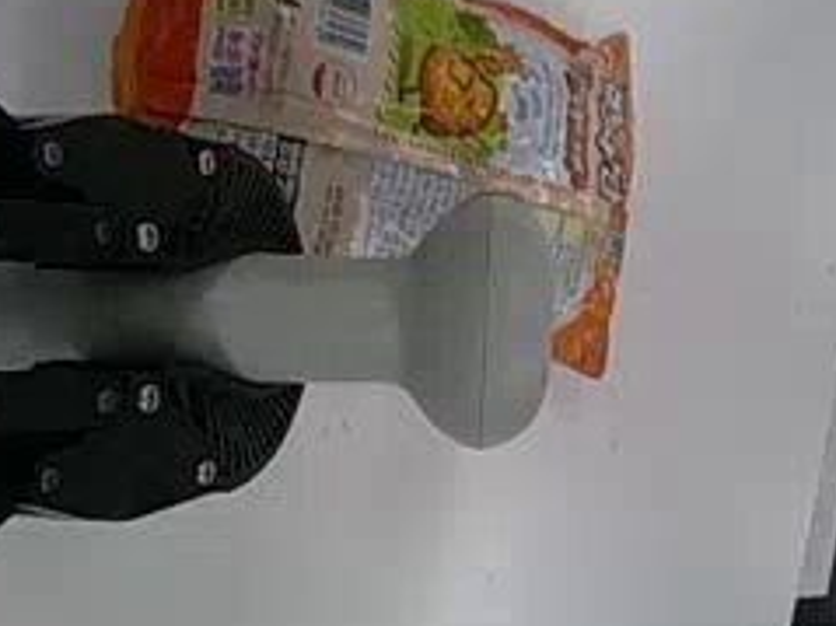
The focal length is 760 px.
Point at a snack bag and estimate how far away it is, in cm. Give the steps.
Location: (407, 96)
Edge pixels: (128, 20), (624, 212)
Size in pixels = sqrt((624 - 128)**2 + (212 - 20)**2) = 532 px
Actual size ~ 21.0 cm
Depth = focal length * actual size / size in pixels = 760 * 21.0 / 532 = 30.0 cm
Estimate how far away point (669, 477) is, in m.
0.47
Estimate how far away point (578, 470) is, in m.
0.42
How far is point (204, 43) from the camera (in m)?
0.26
